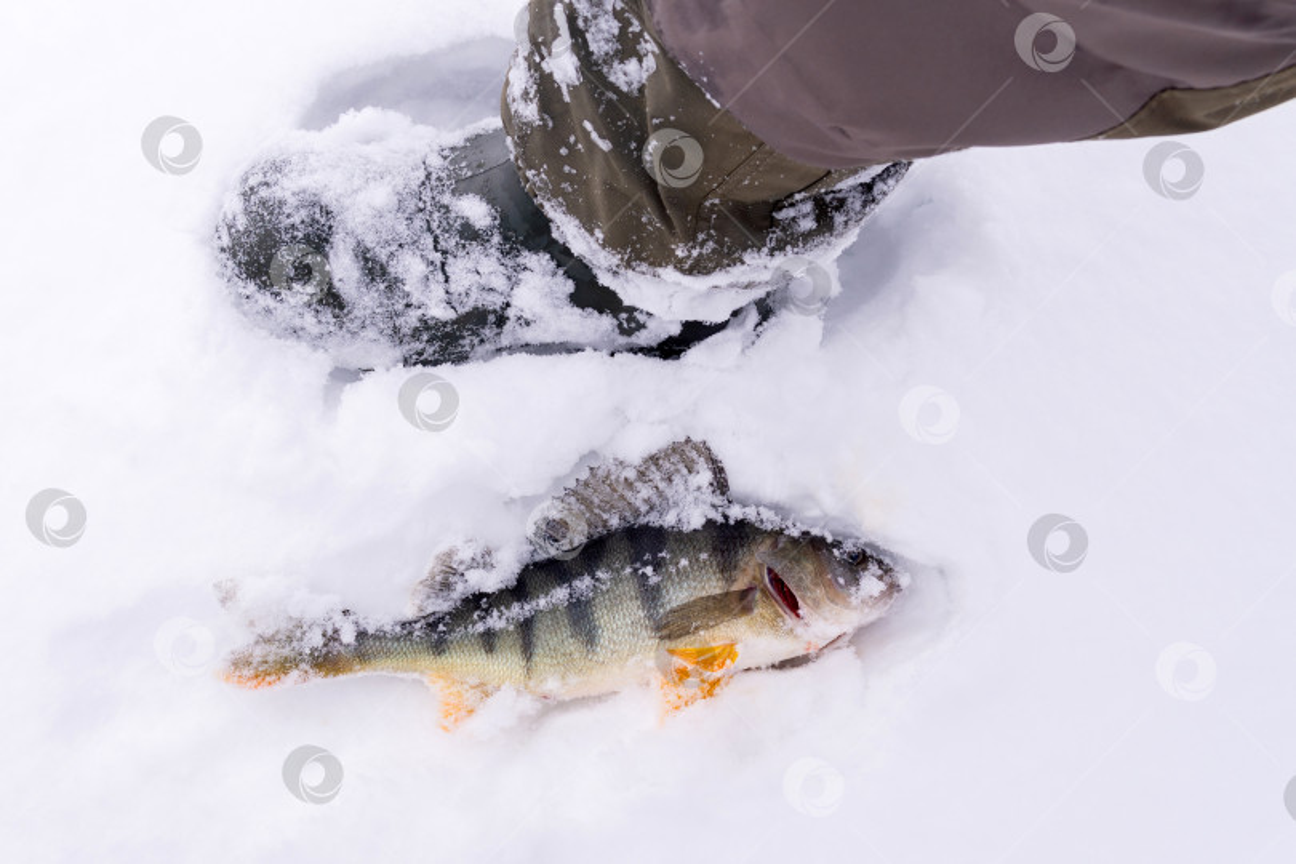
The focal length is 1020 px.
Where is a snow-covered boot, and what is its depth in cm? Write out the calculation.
Location: (415, 255)
Endpoints: (228, 202), (722, 327)
Apparent size = √((722 − 228)² + (327 − 202)²) = 510 px
Physical size ≈ 22.9 cm
Distance = focal length × physical size ÷ apparent size = 1020 × 22.9 ÷ 510 = 45.8 cm
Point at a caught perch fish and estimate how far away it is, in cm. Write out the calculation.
Location: (615, 599)
Endpoints: (226, 671), (888, 560)
Apparent size = √((888 − 226)² + (671 − 560)²) = 671 px
Physical size ≈ 32.5 cm
Distance = focal length × physical size ÷ apparent size = 1020 × 32.5 ÷ 671 = 49.4 cm
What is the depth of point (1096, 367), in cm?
50.7
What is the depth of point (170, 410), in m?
0.512
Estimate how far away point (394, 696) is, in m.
0.520
